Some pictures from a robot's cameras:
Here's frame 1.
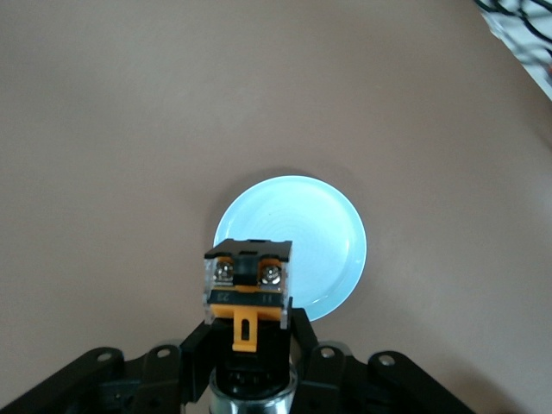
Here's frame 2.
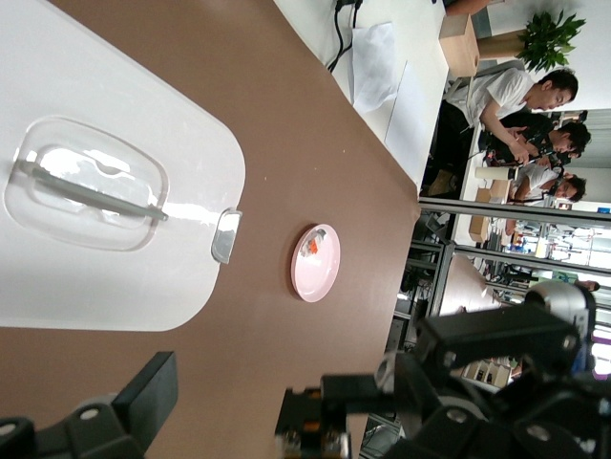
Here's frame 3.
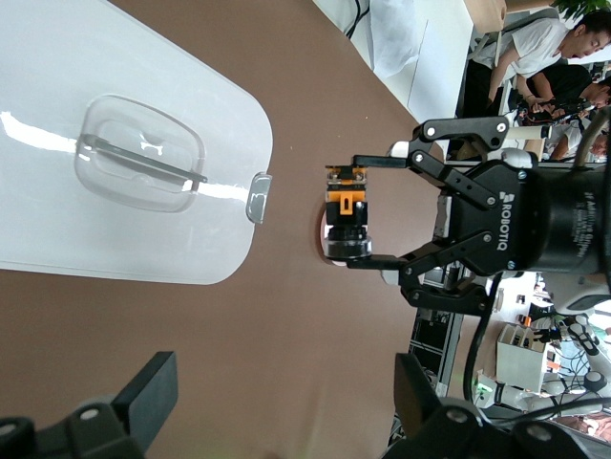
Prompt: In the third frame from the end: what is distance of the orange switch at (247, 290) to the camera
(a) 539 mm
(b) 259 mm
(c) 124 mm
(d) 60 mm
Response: c

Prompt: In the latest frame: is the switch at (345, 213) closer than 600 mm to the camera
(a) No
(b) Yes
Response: b

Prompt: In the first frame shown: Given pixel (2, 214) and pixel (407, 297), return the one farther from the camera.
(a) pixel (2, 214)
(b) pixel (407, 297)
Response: b

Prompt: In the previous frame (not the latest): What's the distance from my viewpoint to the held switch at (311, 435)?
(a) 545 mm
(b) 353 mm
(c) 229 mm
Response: c

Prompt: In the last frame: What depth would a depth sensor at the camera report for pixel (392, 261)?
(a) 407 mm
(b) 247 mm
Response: b

